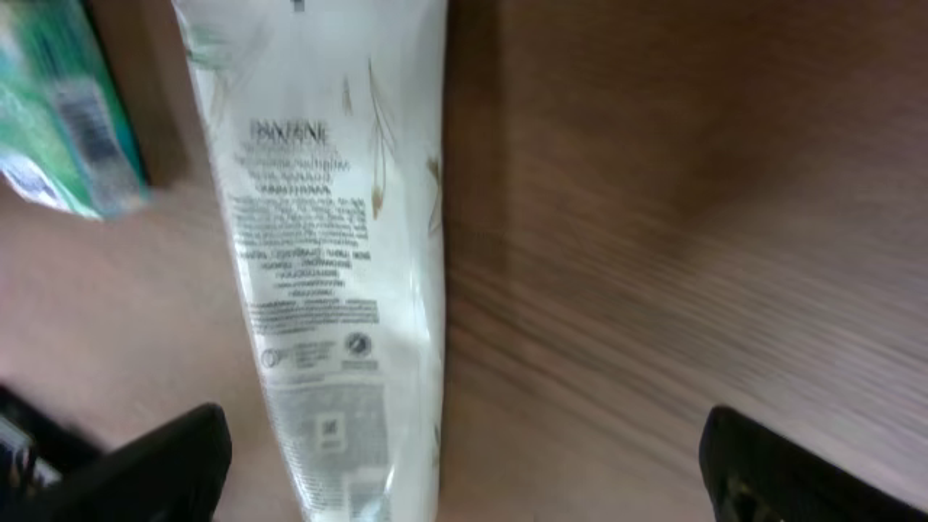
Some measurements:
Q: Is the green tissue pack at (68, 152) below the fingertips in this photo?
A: no
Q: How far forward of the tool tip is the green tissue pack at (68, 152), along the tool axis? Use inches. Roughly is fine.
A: 4
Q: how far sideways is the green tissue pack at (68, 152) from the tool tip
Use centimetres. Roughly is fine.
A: left: 14
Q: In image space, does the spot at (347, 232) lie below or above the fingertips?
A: above
